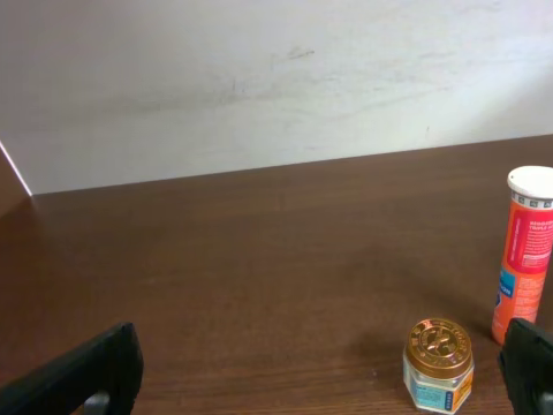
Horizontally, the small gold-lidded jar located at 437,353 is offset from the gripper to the right.
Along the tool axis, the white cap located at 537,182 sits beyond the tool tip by 133 mm.
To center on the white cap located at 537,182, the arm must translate right.
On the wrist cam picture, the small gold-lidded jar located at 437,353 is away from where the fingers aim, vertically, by 102 mm down.
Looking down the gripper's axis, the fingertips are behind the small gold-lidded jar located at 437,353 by 90 mm.
